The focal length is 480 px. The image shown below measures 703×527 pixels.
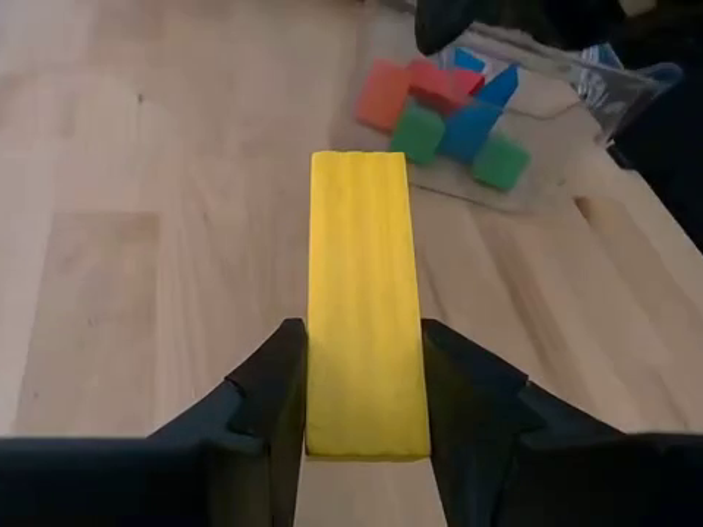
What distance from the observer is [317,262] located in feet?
0.344

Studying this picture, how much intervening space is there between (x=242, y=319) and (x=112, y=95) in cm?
17.0

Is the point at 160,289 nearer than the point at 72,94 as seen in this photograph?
Yes

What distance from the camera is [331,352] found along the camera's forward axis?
0.095 meters

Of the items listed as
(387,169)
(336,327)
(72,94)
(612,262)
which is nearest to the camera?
(336,327)

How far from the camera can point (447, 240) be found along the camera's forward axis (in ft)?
0.940

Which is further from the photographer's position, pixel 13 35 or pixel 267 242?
pixel 13 35

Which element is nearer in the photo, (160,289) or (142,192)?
(160,289)

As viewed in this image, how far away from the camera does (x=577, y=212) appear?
0.347m

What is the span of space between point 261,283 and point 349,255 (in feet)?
0.420

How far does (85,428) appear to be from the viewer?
6.44 inches

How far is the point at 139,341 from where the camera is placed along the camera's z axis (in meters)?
0.190

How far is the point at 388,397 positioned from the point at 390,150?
0.253 meters

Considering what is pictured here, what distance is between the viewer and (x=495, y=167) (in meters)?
0.327

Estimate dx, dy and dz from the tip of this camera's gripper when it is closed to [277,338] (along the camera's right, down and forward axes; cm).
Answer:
(-1.6, -0.5, -1.6)

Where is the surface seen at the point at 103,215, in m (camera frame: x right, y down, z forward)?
(-0.121, -0.023, 0.221)

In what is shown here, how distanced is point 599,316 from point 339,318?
0.240 metres

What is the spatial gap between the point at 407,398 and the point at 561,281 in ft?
0.769

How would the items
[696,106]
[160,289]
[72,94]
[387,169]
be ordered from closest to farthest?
[387,169]
[160,289]
[72,94]
[696,106]

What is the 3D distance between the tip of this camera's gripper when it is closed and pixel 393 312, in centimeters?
1.5

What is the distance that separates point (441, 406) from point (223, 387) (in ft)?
0.127

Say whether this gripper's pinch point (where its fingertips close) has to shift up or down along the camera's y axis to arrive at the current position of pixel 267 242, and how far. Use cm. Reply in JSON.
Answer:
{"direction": "up", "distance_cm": 3.1}

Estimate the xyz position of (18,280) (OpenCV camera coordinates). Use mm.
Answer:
(-141, 7, 188)

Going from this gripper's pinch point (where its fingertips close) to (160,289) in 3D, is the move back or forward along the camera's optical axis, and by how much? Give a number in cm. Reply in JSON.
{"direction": "forward", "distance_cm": 9.8}

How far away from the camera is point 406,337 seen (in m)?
0.098

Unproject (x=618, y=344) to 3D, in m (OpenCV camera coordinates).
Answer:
(0.150, 0.046, 0.279)

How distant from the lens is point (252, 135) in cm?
29.1
